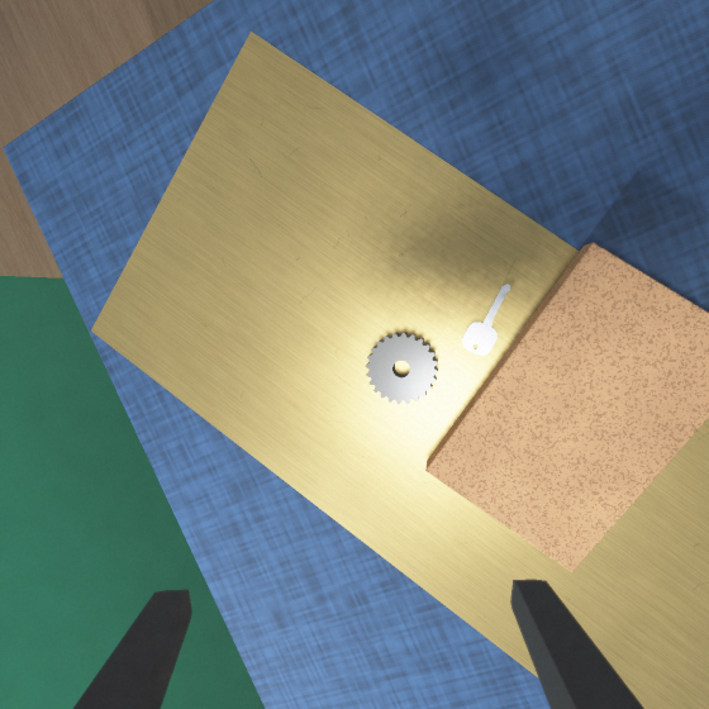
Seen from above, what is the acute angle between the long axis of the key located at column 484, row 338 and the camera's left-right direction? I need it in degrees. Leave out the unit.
64
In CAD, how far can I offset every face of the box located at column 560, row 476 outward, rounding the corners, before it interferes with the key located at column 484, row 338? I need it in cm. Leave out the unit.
1.0
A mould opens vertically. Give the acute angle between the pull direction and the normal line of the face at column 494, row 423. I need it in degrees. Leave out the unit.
0
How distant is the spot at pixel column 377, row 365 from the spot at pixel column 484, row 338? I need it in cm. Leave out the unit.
8.0
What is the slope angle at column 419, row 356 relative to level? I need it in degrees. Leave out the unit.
0
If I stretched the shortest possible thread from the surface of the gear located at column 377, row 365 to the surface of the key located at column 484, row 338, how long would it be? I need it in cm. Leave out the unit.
2.1
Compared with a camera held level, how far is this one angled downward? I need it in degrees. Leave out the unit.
76
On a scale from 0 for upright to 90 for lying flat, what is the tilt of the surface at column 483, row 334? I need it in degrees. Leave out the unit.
90
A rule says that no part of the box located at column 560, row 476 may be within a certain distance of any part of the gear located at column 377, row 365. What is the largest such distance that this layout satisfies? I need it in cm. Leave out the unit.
2.9
